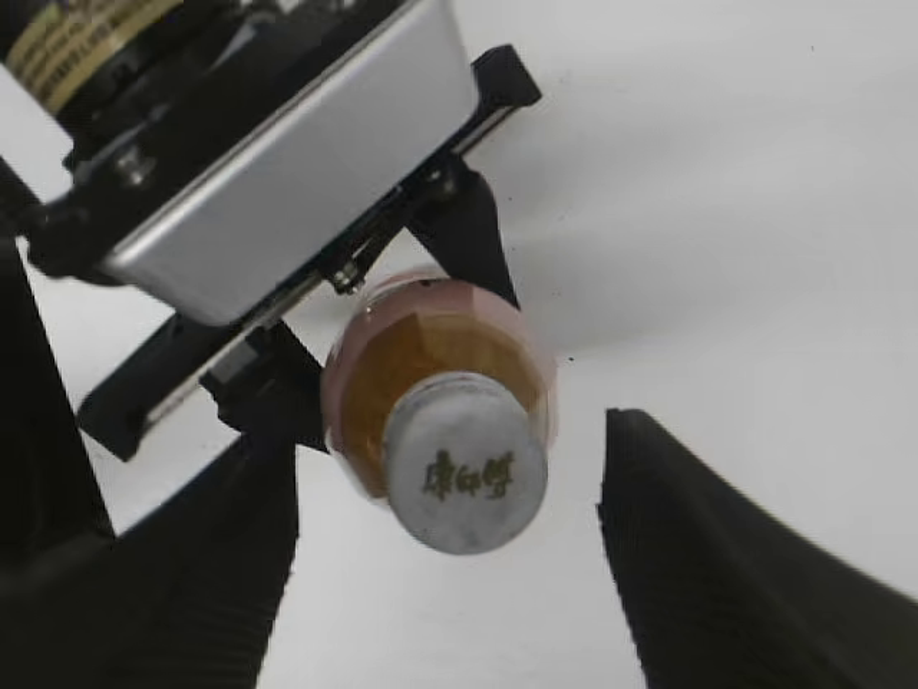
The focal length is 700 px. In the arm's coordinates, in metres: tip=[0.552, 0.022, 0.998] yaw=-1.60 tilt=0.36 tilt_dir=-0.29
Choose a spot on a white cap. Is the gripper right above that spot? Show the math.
White cap: at (466, 464)
Where the gripper would land: (455, 466)
Gap right in the image ≈ -0.001 m
Gap up in the image ≈ 0.006 m
Image right, in the arm's axes = (cos(yaw), sin(yaw)) = (cos(-1.60), sin(-1.60)) = (-0.029, -1.000)
Image up, in the arm's axes = (-sin(yaw), cos(yaw)) = (1.000, -0.029)
Move = gap right * image right + gap up * image up = -0.001 * (-0.029, -1.000) + 0.006 * (1.000, -0.029) = (0.006, 0.001) m
Goal = tip + move = (0.552, 0.022) + (0.006, 0.001) = (0.558, 0.023) m
Distance to move = sqrt(0.006^2 + 0.001^2) = 0.006 m
Lined up (within 0.02 m)? 0.006 < 0.02, so yes
